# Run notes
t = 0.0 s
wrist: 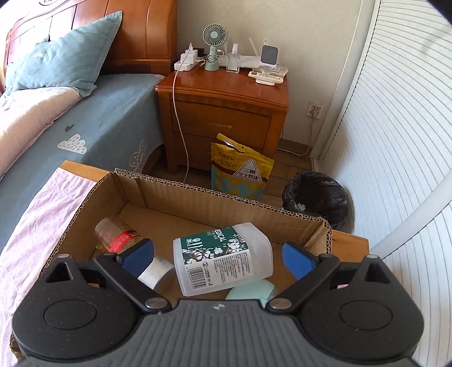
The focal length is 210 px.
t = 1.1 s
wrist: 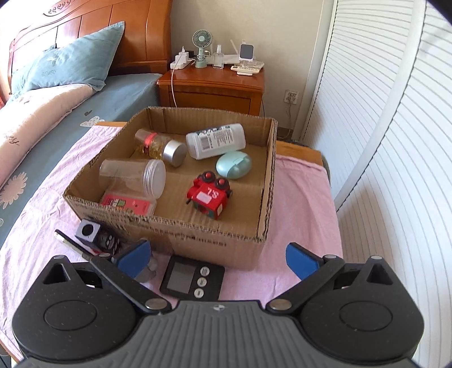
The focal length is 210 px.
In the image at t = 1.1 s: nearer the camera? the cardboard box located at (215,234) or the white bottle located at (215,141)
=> the cardboard box
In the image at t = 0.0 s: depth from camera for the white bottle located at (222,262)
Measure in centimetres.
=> 16.4 cm
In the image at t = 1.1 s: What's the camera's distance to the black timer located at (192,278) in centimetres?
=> 22.9 cm
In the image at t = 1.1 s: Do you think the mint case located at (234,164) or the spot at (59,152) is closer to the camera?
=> the mint case located at (234,164)
